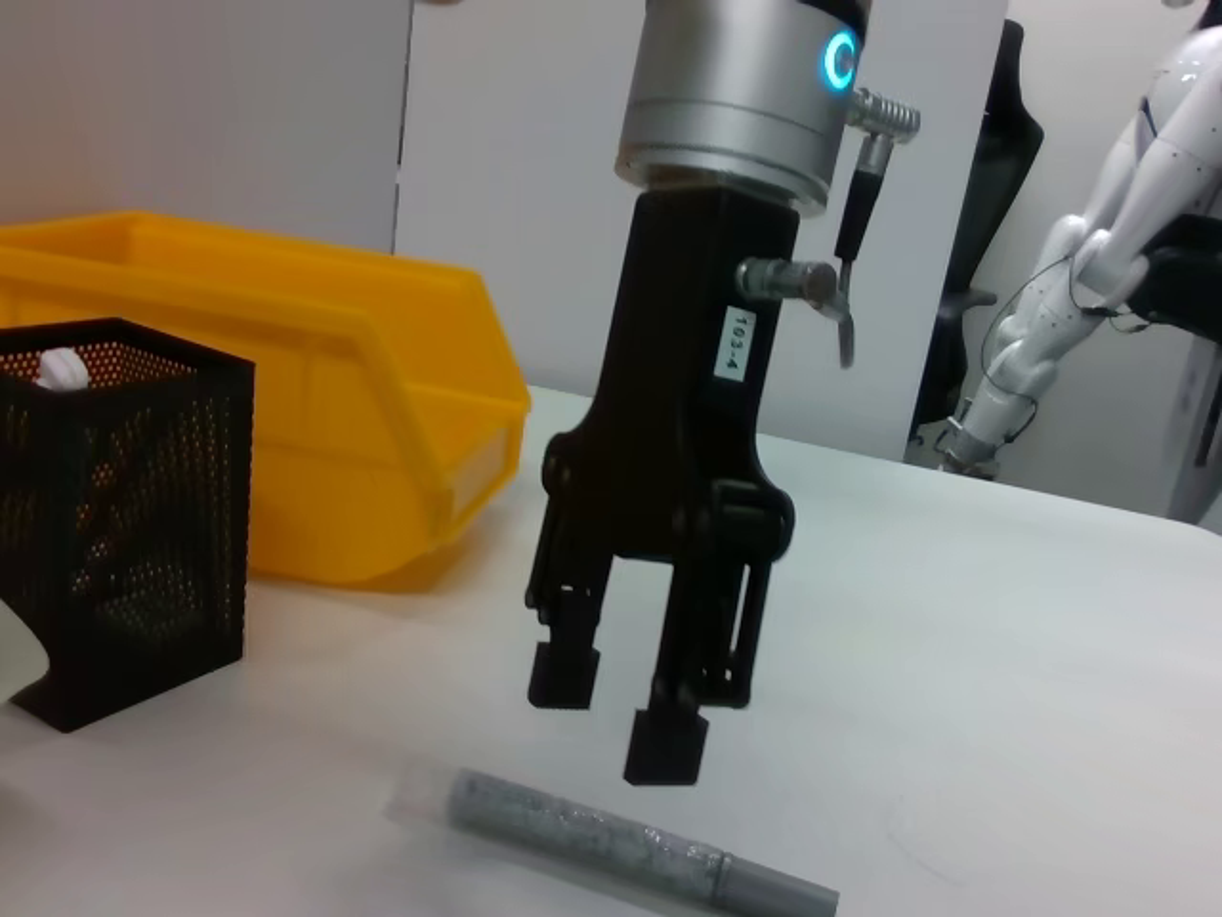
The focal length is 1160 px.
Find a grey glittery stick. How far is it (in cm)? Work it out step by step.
Position in the image: (503, 810)
Endpoints: (634, 879), (650, 828)
Span in pixels = √((650 − 634)² + (879 − 828)²) = 53 px
Physical span ≈ 1.4 cm
Distance = focal length × physical span ÷ span in pixels = 1160 × 1.4 ÷ 53 = 30.6 cm
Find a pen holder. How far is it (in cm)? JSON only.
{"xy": [125, 472], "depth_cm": 35.2}
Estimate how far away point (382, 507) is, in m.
0.462
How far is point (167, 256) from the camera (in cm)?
57.8
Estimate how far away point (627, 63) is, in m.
0.809
